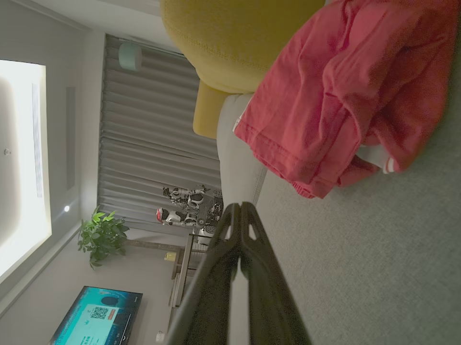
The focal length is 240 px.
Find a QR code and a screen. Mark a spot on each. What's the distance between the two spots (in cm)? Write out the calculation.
QR code: at (99, 312), depth ~ 263.3 cm
Screen: at (74, 325), depth ~ 243.6 cm
Gap across the image ~ 16.7 cm
Depth gap = 263.3 - 243.6 = 19.7 cm
Distance = sqrt(gap across the image**2 + depth gap**2) = sqrt(16.7**2 + 19.7**2) = 25.8 cm
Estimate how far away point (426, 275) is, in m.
0.136
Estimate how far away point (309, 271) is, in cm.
24.2
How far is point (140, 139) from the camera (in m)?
3.797
